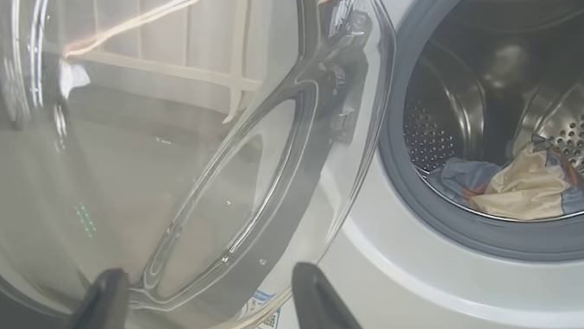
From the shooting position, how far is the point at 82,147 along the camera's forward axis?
7.46 inches

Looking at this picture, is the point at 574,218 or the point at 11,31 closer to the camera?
the point at 11,31

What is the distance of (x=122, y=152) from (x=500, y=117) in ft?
2.488

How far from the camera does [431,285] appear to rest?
1.798 feet

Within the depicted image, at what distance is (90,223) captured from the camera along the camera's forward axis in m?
0.197

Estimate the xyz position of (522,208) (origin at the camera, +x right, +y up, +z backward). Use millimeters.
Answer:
(299, -61, -593)

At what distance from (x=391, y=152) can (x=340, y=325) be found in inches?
17.50

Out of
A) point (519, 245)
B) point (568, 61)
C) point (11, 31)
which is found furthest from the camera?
point (568, 61)

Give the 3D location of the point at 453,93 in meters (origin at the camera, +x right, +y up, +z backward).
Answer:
(0.284, 0.121, -0.825)

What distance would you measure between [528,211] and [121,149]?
548 millimetres

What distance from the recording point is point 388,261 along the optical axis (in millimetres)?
552

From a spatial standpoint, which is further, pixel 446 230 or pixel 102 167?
pixel 446 230

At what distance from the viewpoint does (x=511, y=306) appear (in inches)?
20.76

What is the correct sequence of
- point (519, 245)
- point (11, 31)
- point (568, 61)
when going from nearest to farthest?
point (11, 31), point (519, 245), point (568, 61)

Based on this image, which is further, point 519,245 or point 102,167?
point 519,245

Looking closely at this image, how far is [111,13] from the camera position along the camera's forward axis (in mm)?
189

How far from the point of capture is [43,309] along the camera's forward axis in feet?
0.657

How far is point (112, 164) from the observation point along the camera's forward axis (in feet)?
0.655

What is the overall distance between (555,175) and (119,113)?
58.0 centimetres

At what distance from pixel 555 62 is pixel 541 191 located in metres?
0.284

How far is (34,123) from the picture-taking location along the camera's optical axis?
174 millimetres

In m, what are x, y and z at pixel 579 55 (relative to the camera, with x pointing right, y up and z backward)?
(0.450, 0.167, -0.757)

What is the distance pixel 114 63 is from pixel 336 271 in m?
0.438
